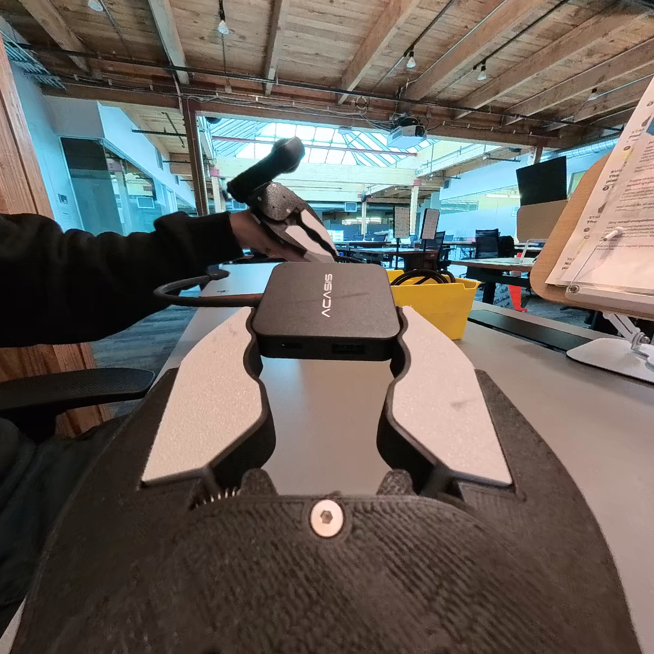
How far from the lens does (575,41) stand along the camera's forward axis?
138.86 inches

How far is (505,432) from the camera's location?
7.0 cm

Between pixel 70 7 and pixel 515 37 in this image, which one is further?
pixel 515 37

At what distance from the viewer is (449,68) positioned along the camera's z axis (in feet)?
12.942

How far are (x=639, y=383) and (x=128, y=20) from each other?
5465 millimetres

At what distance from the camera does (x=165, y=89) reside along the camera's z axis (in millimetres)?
4167

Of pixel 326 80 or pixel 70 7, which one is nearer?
pixel 70 7

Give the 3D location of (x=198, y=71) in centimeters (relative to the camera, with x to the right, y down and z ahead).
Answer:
(-166.6, -330.5, 354.5)

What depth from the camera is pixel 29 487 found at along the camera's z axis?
9.82 inches

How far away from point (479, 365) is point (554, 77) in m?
6.777

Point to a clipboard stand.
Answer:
(608,305)

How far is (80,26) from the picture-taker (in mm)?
3315

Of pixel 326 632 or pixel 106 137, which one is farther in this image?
pixel 106 137

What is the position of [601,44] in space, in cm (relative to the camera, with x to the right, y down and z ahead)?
(375.1, -387.4, 375.9)

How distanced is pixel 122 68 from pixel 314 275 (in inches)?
238.04

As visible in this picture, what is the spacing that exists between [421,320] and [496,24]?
508.6 cm

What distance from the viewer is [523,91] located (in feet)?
16.092

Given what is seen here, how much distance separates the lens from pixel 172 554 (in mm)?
45

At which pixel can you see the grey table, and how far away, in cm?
[566, 407], 29.1 cm
